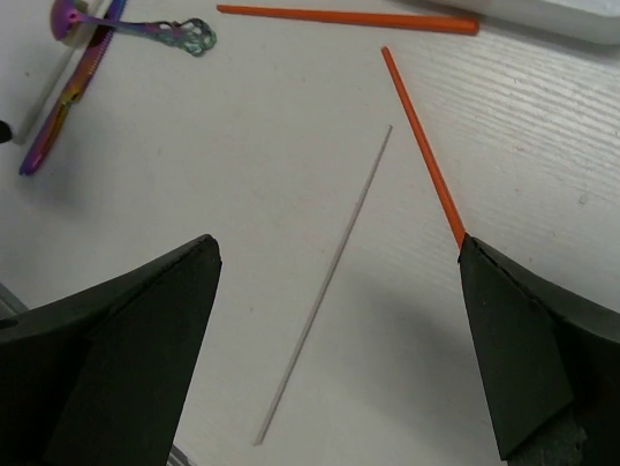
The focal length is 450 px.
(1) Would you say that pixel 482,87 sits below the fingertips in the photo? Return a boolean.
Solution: False
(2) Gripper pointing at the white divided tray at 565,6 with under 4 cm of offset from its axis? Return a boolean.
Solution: False
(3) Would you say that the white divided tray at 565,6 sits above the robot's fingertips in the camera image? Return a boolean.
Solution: True
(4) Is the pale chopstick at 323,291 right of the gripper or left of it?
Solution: Left
